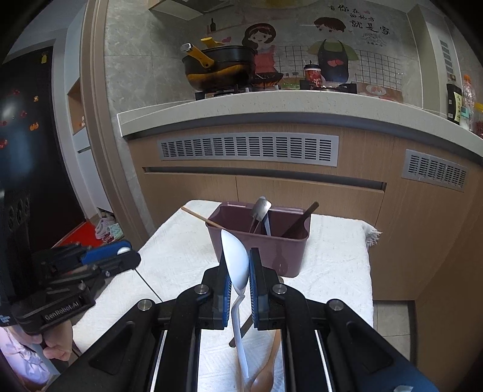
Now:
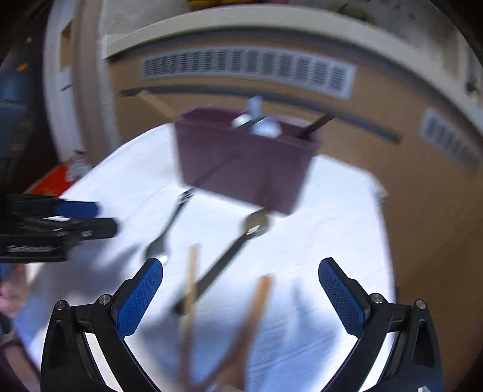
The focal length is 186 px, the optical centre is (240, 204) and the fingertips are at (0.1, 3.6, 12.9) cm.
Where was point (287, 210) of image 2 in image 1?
[293, 274]
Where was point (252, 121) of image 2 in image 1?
[262, 219]
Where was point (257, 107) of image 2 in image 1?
[264, 210]
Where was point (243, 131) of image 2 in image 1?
[257, 233]
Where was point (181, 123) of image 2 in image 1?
[210, 224]
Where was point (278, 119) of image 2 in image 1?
[281, 210]
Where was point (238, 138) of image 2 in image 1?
[254, 238]
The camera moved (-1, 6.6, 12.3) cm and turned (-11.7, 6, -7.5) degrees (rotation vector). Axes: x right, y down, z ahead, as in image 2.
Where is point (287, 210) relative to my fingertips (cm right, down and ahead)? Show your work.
Same point in image 1: (293, 274)
Lens distortion: too large to triangulate
Depth ≈ 23.6 cm
Right of the camera = (x - centre x) * depth / focal length = (287 - 240) * 23.6 / 186 = 6.0 cm
Down from the camera = (y - centre y) * depth / focal length = (210 - 204) * 23.6 / 186 = 0.8 cm
From the fingertips = (right, down, depth) - fingertips = (6.0, 0.8, 23.6) - (0.1, 3.6, 12.9) = (5.9, -2.8, 10.7) cm
Between the fingers? no
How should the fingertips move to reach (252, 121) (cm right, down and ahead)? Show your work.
Same point in image 1: (262, 219)
Lens distortion: too large to triangulate
Depth ≈ 23.7 cm
Right of the camera ≈ 1.6 cm
Down from the camera ≈ -11.4 cm
From the fingertips = (right, down, depth) - fingertips = (1.6, -11.4, 23.7) - (0.1, 3.6, 12.9) = (1.5, -15.0, 10.8) cm
Between the fingers? no
